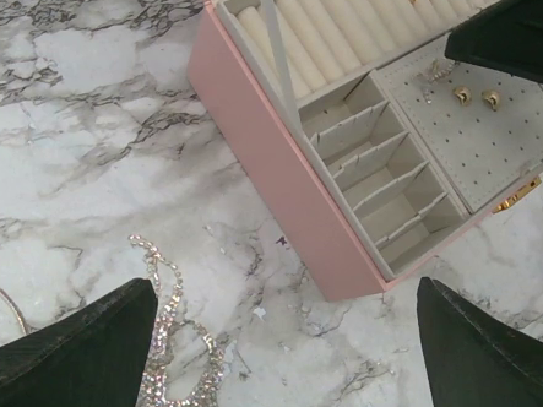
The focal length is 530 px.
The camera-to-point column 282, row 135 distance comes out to 26.9 centimeters.
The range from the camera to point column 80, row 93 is 32.4 centimeters.
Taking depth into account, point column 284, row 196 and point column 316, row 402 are 12.7 centimeters apart.
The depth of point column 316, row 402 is 31.8 centimeters.
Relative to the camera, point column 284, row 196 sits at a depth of 30.8 centimeters.
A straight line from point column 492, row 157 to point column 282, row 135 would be 12.6 centimeters long.
